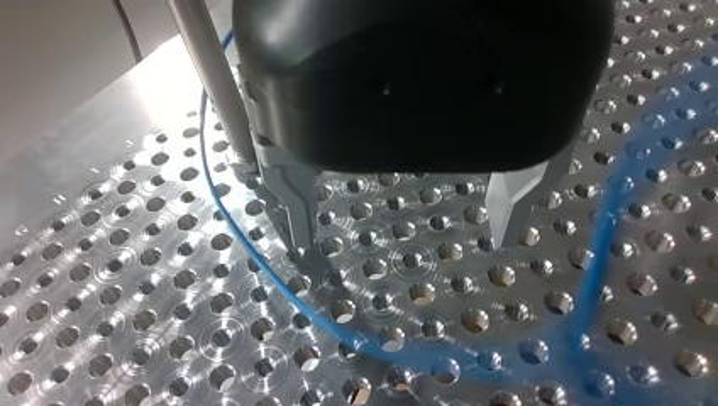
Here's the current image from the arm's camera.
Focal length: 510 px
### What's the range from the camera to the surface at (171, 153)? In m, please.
0.241m

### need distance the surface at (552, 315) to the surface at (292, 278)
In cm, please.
9.2cm

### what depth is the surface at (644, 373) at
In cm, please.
15.4cm

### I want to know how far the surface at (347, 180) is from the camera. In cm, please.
21.6cm

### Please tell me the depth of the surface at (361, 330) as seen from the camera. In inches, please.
6.9in

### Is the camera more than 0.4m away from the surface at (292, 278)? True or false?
false

